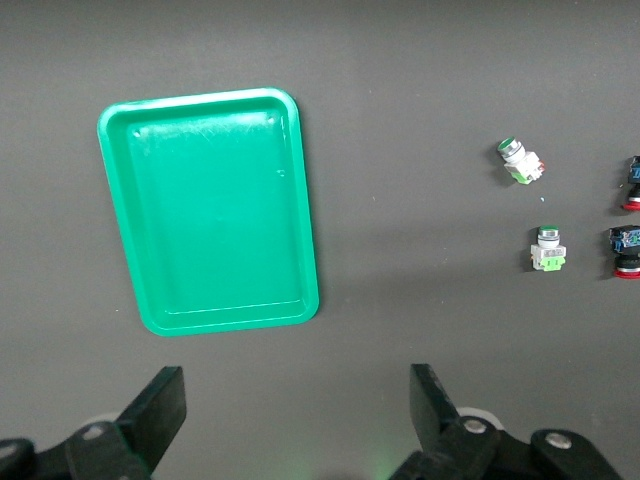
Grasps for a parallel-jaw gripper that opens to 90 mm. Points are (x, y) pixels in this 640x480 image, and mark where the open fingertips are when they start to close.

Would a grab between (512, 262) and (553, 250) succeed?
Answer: No

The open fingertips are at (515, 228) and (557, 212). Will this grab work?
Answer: No

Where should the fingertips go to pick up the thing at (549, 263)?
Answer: [[522, 255], [563, 240]]

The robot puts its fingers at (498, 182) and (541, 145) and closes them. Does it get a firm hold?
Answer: Yes

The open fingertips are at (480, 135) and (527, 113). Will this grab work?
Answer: No

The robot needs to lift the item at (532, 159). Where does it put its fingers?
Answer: [[500, 173], [532, 145]]

